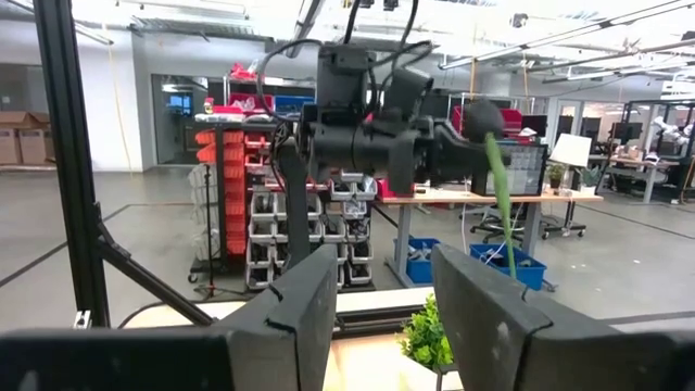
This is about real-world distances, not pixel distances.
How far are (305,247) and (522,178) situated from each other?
2.30m

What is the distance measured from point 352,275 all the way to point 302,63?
3.63 meters

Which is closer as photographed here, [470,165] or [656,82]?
[470,165]

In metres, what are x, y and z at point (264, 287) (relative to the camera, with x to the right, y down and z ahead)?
(-0.568, 0.603, 2.357)

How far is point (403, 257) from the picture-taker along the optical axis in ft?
9.55

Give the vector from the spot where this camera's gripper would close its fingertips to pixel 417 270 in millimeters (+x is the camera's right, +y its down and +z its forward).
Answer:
(551, 580, 2753)

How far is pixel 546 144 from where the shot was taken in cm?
251.0

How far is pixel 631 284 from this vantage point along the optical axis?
2959mm

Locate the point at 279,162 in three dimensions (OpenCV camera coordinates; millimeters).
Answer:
(-135, -69, 687)

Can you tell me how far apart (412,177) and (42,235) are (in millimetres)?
4251

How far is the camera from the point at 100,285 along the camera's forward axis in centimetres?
59.8

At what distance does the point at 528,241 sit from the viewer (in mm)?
3148

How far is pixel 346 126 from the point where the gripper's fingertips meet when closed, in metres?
0.29

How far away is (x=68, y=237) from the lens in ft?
1.84

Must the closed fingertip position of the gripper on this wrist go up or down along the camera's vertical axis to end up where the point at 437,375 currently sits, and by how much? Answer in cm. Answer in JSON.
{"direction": "down", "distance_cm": 25.3}

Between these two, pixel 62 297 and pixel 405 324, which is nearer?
pixel 405 324

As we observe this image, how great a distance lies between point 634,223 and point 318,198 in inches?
185.20

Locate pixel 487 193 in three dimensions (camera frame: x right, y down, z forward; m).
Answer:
(1.003, -0.028, 2.538)

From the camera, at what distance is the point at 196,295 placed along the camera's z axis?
2.37m

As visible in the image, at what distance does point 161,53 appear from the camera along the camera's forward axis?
5047 millimetres

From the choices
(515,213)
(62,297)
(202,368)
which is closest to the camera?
(202,368)

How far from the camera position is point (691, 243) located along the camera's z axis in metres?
3.96

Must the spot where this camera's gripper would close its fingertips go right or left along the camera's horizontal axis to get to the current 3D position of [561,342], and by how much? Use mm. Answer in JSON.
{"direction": "right", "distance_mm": 20}

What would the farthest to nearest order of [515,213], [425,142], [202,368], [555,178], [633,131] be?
[633,131] > [515,213] > [555,178] > [425,142] > [202,368]

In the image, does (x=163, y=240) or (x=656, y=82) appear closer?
(x=163, y=240)

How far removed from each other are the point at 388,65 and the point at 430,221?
4.00 m

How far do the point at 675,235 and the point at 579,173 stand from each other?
2.78 meters
